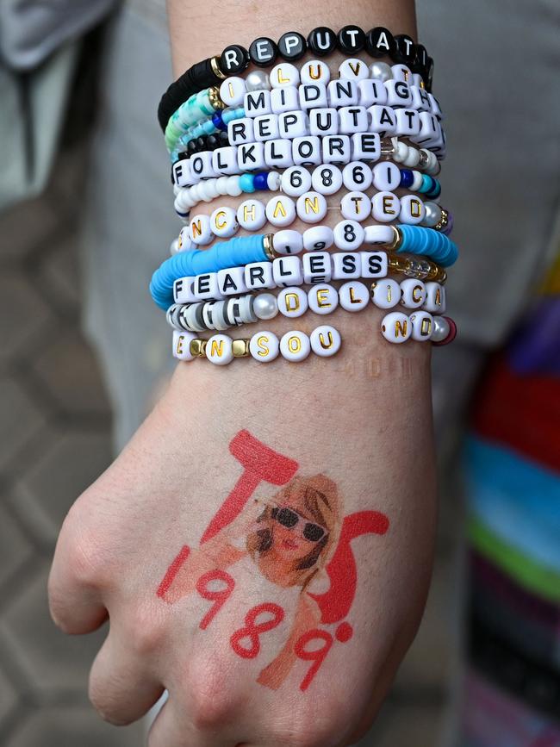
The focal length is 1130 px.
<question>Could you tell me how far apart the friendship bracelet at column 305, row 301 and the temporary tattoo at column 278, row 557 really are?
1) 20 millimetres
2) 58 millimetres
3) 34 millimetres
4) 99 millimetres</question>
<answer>2</answer>
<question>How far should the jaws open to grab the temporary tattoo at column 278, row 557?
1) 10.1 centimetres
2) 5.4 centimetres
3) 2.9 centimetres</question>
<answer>2</answer>
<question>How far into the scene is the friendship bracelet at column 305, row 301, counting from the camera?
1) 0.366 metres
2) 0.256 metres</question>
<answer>2</answer>
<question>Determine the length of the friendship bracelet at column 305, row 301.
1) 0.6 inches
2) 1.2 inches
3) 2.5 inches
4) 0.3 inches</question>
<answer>3</answer>
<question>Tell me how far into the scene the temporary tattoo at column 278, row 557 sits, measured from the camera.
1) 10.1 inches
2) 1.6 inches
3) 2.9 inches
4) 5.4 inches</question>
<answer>1</answer>
